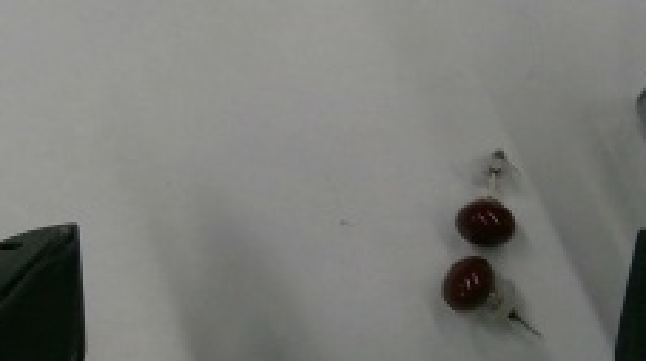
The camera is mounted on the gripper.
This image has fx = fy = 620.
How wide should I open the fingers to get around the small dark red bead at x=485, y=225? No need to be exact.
Close to 10 mm.

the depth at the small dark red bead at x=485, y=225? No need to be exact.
The camera is 121 mm from the small dark red bead at x=485, y=225.

